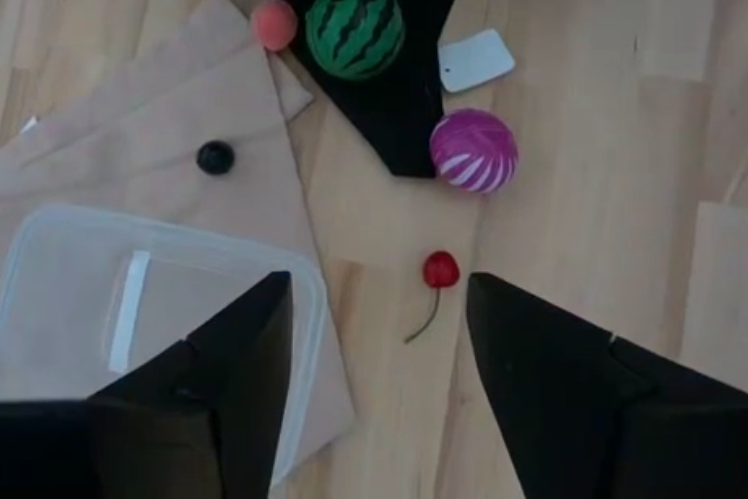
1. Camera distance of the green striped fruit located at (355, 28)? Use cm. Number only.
31.1
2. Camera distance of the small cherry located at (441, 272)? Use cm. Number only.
33.2
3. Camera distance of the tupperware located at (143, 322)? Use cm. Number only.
35.4
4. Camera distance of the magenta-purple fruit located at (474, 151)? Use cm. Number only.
30.8
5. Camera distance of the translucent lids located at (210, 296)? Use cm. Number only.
35.4
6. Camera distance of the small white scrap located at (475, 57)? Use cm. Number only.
35.9
